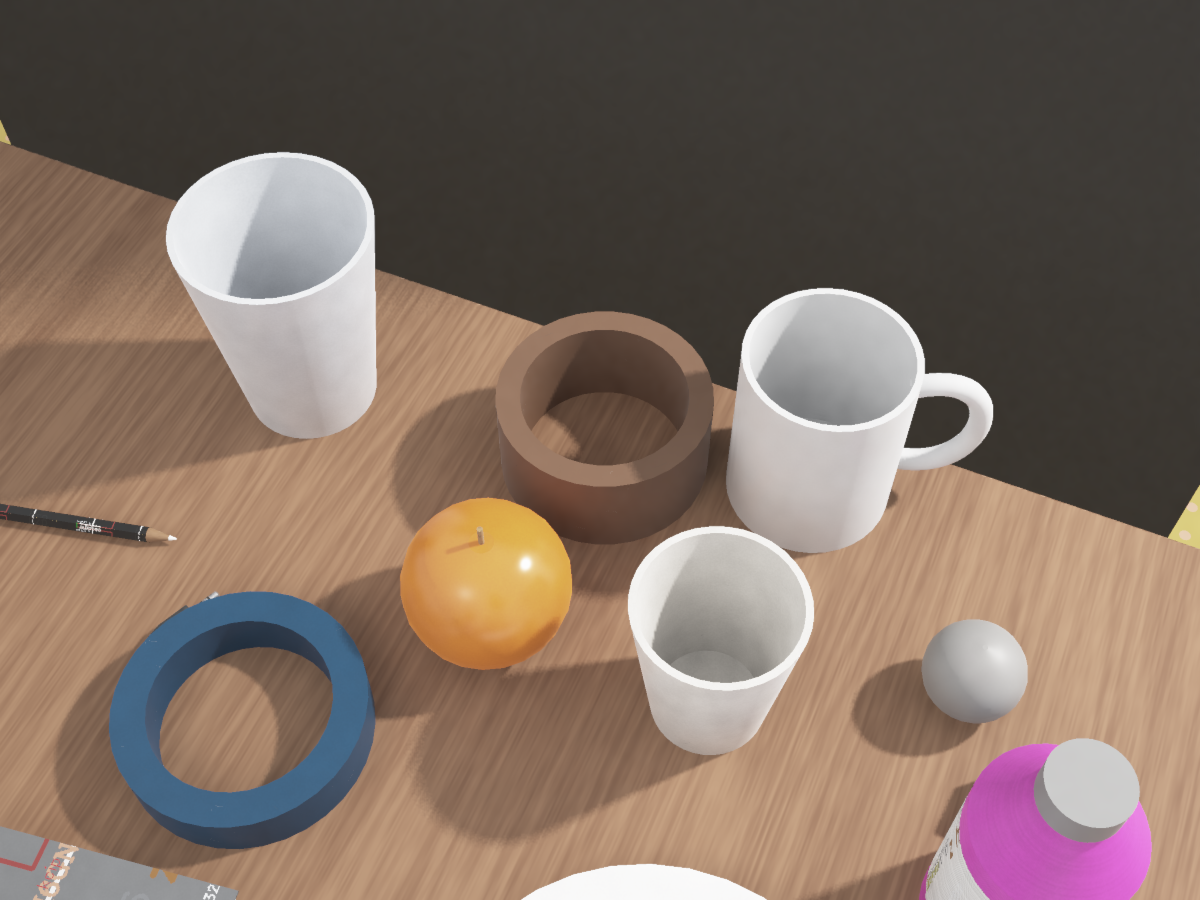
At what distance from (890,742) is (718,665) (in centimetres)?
7.8

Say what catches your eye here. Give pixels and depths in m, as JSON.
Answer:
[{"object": "cup", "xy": [276, 253], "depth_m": 0.695}, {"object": "mug", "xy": [836, 384], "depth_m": 0.685}]

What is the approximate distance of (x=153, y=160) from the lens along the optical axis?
4.035 ft

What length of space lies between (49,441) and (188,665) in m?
0.151

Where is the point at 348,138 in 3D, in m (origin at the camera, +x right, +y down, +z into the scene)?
(-0.187, -0.232, 1.102)

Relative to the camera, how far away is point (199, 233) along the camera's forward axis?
655 mm

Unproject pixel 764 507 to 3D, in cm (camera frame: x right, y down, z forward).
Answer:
(7.3, 2.6, 65.6)

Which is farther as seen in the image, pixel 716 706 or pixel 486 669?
pixel 486 669

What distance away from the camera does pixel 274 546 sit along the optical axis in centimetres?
67.4

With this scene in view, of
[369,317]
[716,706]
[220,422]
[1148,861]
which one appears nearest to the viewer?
[1148,861]

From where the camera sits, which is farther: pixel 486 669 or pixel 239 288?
pixel 239 288

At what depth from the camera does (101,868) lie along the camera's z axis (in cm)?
56.3

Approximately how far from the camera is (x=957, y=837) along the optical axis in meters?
0.518

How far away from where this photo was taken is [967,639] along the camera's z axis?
0.601 m

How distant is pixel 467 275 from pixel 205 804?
2.160 ft

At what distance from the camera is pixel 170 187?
125.1 centimetres

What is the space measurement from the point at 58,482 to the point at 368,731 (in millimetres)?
206

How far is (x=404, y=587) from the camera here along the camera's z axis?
1.998 feet
